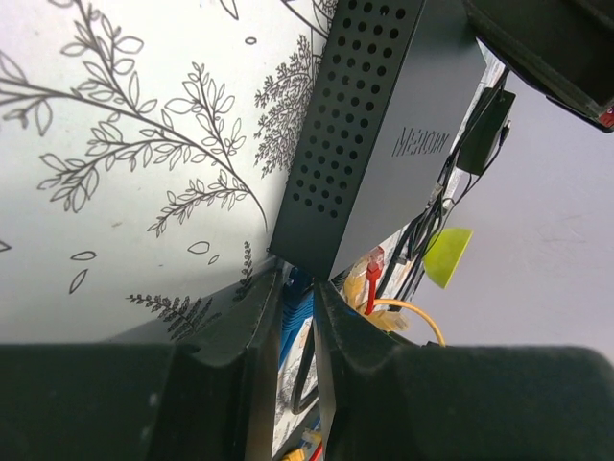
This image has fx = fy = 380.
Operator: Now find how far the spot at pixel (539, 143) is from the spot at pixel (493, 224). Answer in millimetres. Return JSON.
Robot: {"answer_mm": 157}
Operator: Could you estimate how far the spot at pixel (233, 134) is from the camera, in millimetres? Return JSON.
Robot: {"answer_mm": 95}
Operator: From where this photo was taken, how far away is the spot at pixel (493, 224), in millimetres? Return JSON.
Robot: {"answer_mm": 699}
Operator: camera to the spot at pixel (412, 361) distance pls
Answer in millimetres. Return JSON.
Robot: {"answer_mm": 32}
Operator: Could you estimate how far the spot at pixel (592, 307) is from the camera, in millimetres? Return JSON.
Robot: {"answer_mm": 650}
